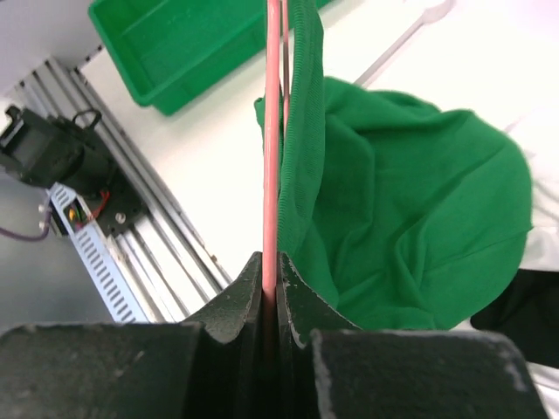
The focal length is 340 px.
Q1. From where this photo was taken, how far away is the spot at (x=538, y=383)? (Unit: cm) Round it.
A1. 28 centimeters.

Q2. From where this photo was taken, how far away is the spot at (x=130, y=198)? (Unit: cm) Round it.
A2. 47 centimeters.

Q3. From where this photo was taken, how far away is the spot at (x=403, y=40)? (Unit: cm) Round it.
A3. 44 centimeters.

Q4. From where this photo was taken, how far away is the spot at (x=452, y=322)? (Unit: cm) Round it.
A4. 31 centimeters.

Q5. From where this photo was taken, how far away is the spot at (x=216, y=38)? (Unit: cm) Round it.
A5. 53 centimeters.

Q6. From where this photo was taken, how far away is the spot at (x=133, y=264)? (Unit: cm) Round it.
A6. 45 centimeters.

